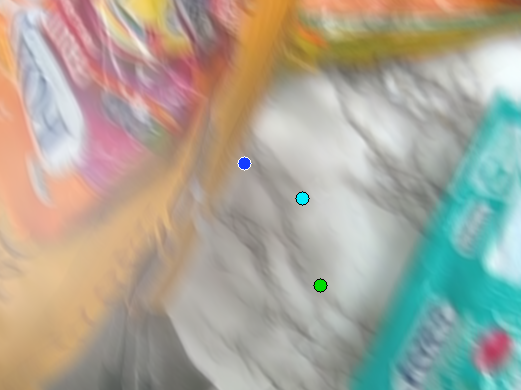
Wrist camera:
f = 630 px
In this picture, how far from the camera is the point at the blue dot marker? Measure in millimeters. 303
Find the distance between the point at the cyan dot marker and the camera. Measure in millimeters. 299
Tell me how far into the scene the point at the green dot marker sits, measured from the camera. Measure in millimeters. 295
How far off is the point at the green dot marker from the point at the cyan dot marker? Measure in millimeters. 41
